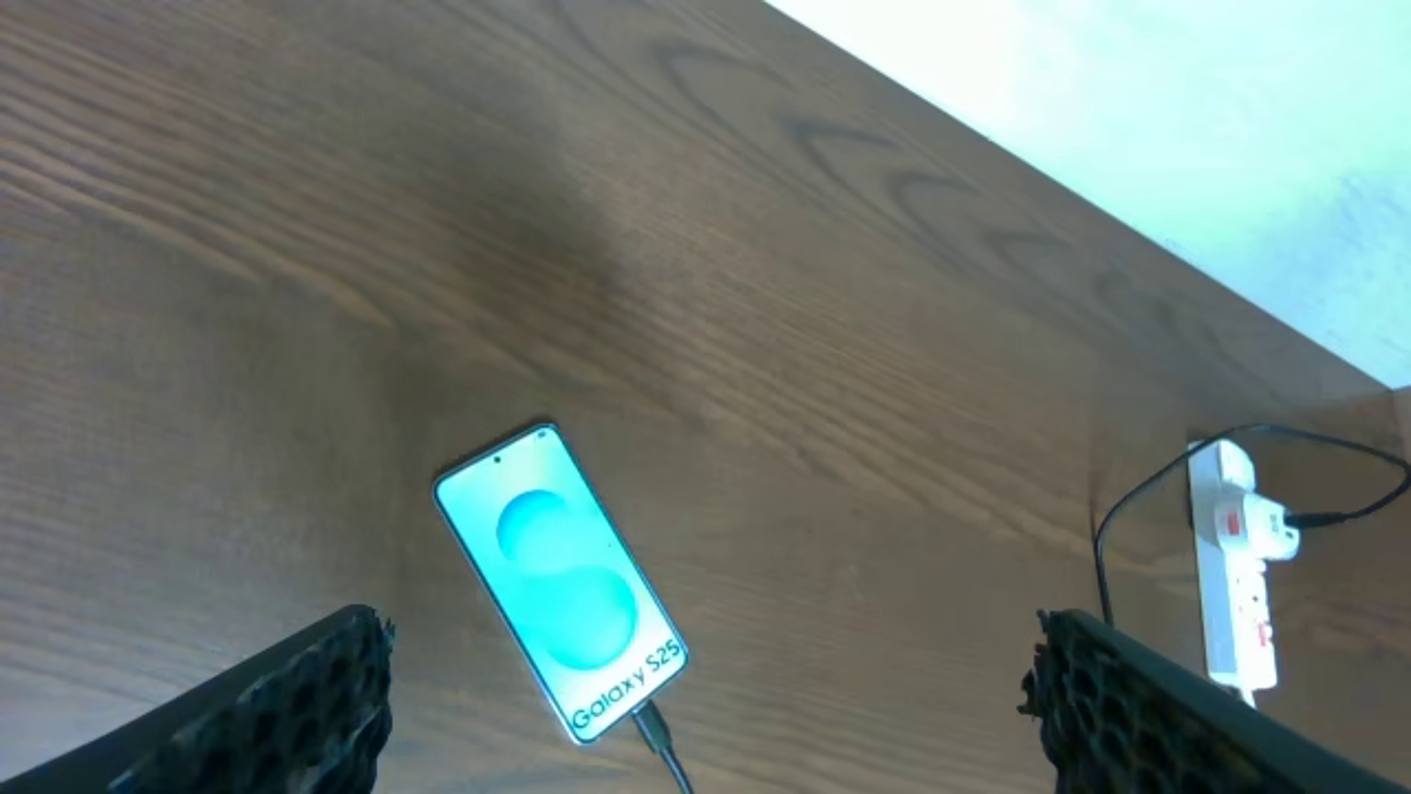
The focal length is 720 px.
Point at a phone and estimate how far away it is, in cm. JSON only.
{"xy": [589, 625], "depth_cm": 35.1}
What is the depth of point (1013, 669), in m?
0.481
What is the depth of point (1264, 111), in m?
0.562
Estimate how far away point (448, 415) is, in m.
0.355
